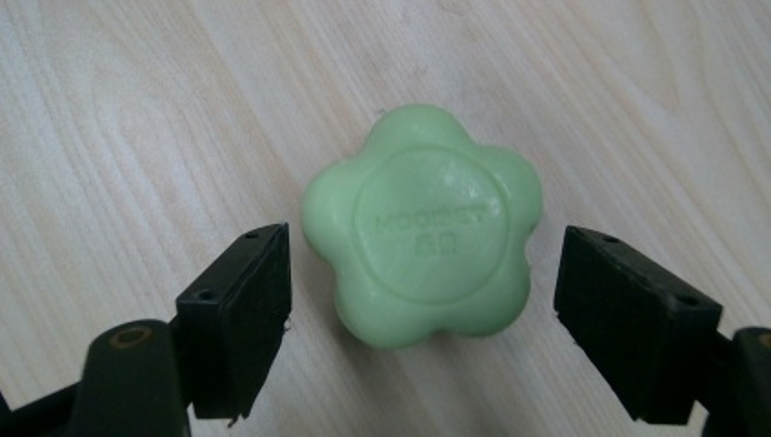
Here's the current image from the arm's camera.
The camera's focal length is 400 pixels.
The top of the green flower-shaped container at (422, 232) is 0.04 meters above the table.
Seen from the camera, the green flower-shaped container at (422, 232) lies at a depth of 0.10 meters.
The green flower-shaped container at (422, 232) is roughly 0.06 meters across.
